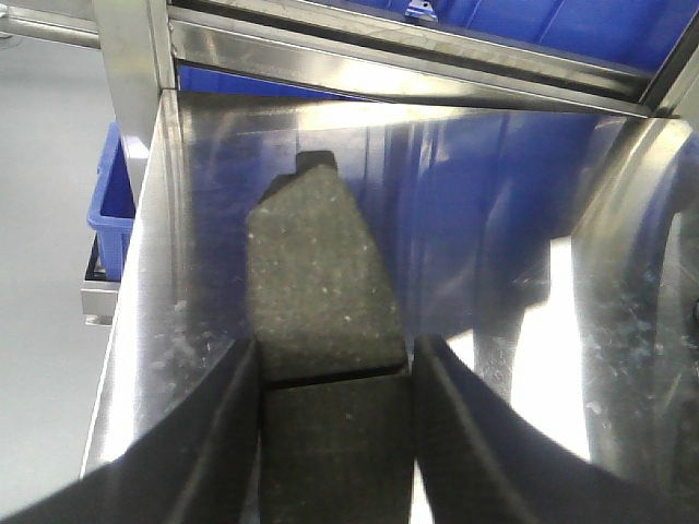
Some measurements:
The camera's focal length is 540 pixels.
> what's the real distance pixel (x=468, y=360) to pixel (x=477, y=361)
Use cm. Number only.
0.7
> Depth check: which is nearer the camera, pixel (x=301, y=140) or pixel (x=468, y=360)?
pixel (x=468, y=360)
> What's the camera's distance to pixel (x=445, y=362) in cm? Number only.
10.7
> Looking at this photo, what's the depth of pixel (x=235, y=60) in cm? Number only.
56.0
> Let me know the depth of pixel (x=344, y=80). Use cm. Number only.
59.2
